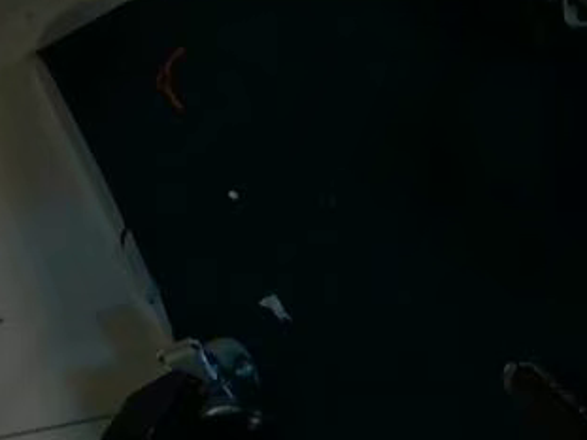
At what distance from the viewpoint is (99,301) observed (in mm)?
748

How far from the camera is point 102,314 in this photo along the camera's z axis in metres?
0.754

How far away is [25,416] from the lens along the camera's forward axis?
0.833m

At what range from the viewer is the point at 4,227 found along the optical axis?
2.411 feet

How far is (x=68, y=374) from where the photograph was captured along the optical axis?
797 mm
